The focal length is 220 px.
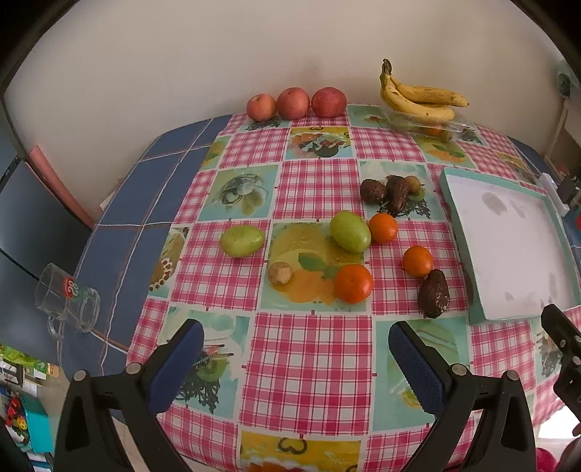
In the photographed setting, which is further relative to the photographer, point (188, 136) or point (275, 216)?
point (188, 136)

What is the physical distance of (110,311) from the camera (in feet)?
0.85

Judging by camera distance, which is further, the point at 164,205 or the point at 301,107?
the point at 301,107

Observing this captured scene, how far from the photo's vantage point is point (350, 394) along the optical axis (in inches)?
6.98

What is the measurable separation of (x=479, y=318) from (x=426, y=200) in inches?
7.29

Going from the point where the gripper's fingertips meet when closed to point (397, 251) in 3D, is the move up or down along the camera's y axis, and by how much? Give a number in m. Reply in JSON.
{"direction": "up", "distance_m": 0.040}

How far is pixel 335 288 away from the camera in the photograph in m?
0.22

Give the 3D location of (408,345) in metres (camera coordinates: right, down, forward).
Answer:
(0.050, 0.040, 0.083)

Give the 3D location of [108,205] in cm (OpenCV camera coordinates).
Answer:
(-47.2, -12.8, 41.1)

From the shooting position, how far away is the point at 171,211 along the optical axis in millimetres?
344

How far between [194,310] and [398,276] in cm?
24.5

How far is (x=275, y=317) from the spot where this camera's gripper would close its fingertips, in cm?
10.7

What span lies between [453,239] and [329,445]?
0.28 m

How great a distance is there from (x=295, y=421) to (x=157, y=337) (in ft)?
0.64

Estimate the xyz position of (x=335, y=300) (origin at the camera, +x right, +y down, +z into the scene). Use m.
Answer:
(0.044, 0.048, 0.232)

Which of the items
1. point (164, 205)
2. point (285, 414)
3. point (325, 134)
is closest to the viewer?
point (285, 414)

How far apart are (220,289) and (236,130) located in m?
0.38

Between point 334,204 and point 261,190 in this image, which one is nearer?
point 334,204

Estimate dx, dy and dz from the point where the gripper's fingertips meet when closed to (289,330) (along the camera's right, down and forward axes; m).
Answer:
(-0.004, 0.043, 0.091)

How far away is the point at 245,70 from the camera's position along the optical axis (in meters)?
0.41

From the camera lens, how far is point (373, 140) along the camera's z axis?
35.6 cm

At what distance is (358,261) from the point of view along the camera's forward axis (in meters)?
0.25

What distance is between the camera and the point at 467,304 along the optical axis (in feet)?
0.66

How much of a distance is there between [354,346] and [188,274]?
0.729ft

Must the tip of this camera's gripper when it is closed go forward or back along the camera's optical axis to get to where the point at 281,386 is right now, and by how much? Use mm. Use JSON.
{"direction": "forward", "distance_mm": 60}

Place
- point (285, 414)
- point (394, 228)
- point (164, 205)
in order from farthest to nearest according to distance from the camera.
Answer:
point (164, 205), point (394, 228), point (285, 414)

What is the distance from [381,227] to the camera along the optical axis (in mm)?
238
